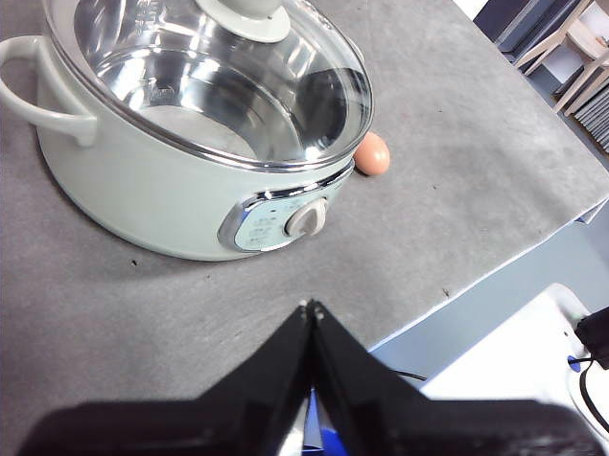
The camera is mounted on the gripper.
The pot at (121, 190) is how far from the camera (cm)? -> ~29.1 cm.
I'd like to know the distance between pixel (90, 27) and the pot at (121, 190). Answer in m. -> ~0.115 m.
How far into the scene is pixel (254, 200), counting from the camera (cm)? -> ~29.9 cm.
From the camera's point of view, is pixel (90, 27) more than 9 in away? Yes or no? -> Yes.
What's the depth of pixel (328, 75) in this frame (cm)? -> ~38.8 cm.
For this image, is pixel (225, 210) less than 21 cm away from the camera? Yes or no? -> No.
